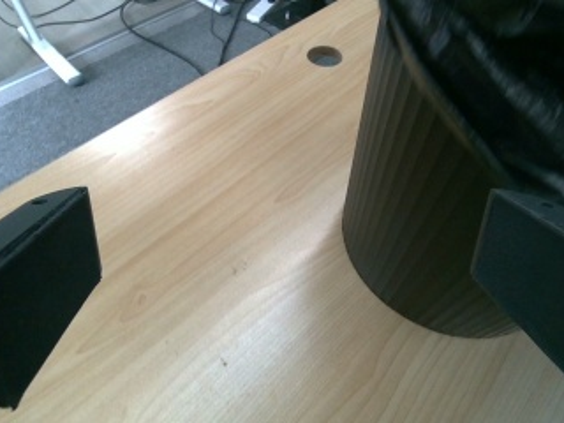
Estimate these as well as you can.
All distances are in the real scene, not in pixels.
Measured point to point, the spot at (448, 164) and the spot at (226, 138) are 29.2 centimetres apart.
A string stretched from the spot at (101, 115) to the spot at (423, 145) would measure 141.1 centimetres.
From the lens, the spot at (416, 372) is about 29.8 centimetres away.
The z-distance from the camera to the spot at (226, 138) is 43.6 centimetres.
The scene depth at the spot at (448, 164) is 19.1 centimetres.
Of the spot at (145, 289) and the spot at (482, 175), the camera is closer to the spot at (482, 175).
